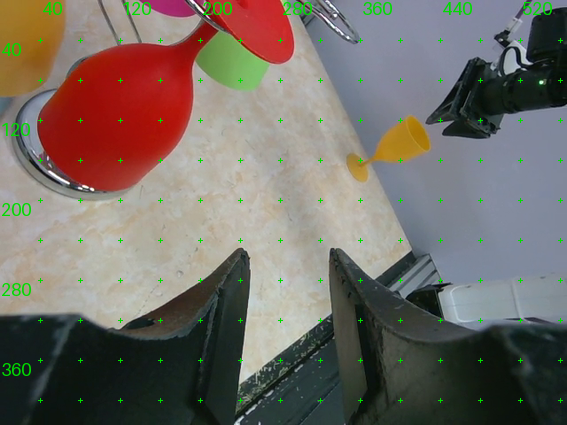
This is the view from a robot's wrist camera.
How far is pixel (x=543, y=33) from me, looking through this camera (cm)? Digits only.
45
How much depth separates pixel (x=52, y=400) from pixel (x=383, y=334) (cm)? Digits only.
3
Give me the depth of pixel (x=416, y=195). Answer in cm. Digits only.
89
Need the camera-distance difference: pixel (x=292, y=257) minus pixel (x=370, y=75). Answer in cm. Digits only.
-30
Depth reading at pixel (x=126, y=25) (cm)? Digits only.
53
